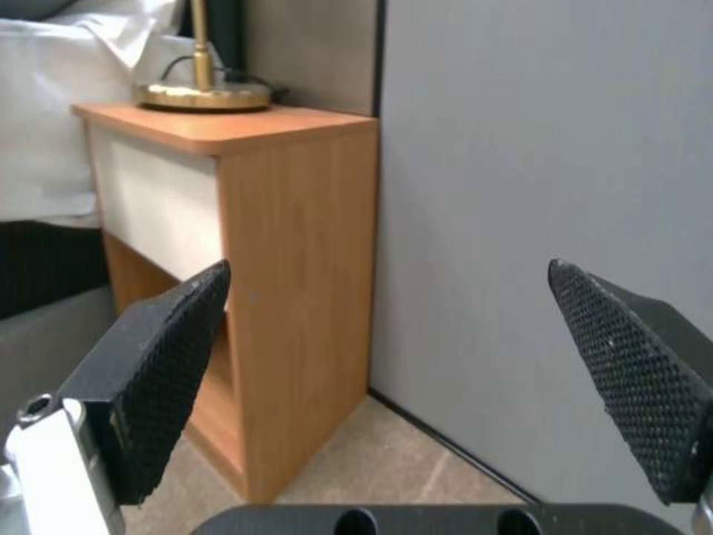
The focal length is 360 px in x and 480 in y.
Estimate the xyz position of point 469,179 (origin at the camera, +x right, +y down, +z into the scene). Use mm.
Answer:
(167, -100, 542)

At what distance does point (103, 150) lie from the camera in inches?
22.14

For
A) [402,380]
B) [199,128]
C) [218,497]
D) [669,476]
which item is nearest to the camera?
[669,476]

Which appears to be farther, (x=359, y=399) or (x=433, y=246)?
(x=359, y=399)

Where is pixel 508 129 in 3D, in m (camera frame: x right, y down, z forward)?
(0.206, -0.142, 0.493)

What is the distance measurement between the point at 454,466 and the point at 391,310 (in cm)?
23.6

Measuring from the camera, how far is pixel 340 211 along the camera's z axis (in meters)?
0.58

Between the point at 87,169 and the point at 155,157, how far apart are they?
0.24m

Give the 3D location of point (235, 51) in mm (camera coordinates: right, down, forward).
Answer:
(-265, -354, 784)

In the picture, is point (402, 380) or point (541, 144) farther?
point (402, 380)

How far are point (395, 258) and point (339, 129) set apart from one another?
0.679 ft

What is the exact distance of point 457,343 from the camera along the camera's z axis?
62.3 centimetres

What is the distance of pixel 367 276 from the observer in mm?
687

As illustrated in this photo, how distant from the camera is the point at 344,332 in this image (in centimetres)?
66.4

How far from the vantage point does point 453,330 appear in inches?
24.38

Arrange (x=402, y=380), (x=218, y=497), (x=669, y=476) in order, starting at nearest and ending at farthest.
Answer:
(x=669, y=476)
(x=218, y=497)
(x=402, y=380)

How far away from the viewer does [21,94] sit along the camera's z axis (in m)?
0.54

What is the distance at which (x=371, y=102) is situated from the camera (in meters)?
0.62

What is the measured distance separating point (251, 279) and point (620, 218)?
0.46m

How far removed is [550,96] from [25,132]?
0.76 m

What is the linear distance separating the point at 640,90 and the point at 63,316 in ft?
2.92

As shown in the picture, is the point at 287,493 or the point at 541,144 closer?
the point at 541,144

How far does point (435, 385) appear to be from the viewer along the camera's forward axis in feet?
2.20
